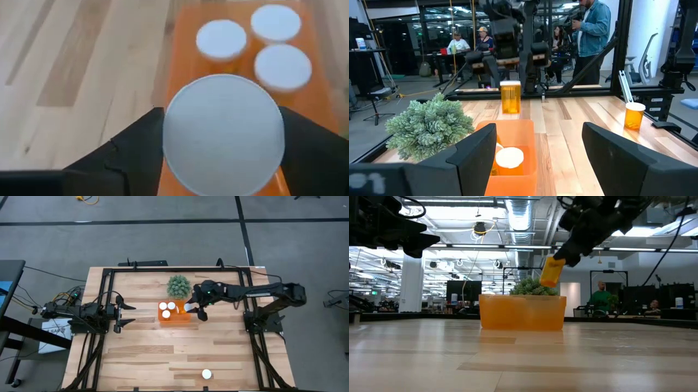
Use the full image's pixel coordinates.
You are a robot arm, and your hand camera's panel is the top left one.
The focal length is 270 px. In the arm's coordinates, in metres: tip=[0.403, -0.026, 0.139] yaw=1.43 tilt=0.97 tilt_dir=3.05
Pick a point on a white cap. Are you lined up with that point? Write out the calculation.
White cap: at (224, 137)
Where the gripper would land, going straight down: (219, 117)
Gap right in the picture ≈ 0.002 m
Gap up in the picture ≈ -0.012 m
Picture right, in the arm's axes = (cos(yaw), sin(yaw)) = (cos(1.43), sin(1.43)) = (0.140, 0.990)
Picture up, in the arm's axes = (-sin(yaw), cos(yaw)) = (-0.990, 0.140)
Move = gap right * picture right + gap up * picture up = 0.002 * (0.140, 0.990) + (-0.012) * (-0.990, 0.140) = (0.012, 0.000) m
Goal = tip + move = (0.403, -0.026) + (0.012, 0.000) = (0.415, -0.026) m
Length of the move = sqrt(0.012^2 + 0.000^2) = 0.012 m
Lined up (within 0.02 m)? 0.012 < 0.02, so yes
